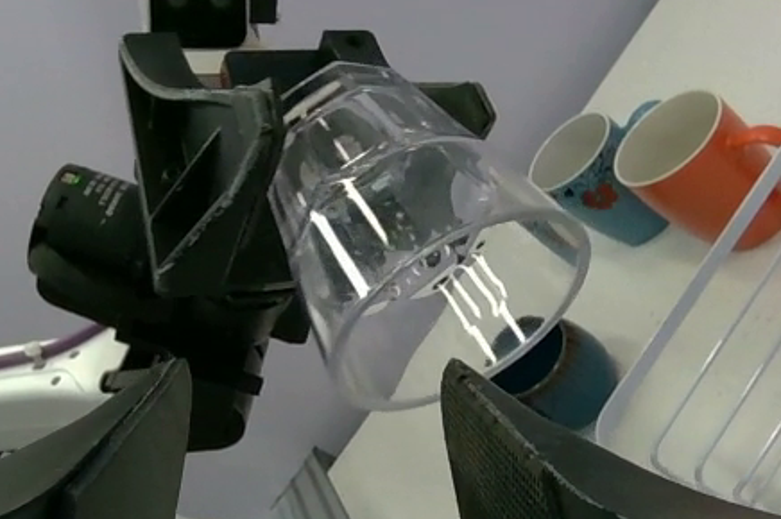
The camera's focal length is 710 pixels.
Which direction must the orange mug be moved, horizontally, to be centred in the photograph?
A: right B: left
B

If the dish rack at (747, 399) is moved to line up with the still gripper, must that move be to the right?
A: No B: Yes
A

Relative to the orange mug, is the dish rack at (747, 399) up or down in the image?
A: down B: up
A

